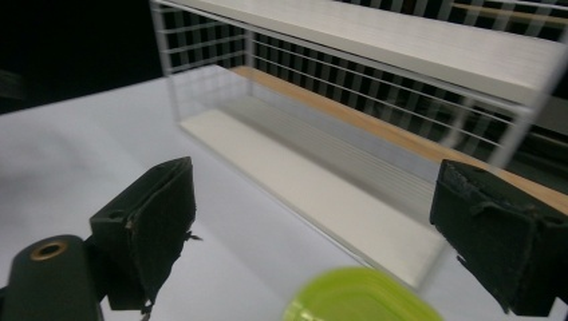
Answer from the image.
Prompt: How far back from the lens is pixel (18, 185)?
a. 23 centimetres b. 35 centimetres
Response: b

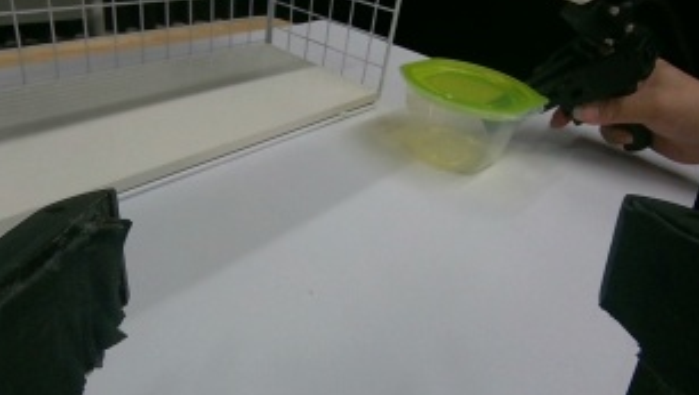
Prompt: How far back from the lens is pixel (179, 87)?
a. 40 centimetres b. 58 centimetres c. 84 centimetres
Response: a

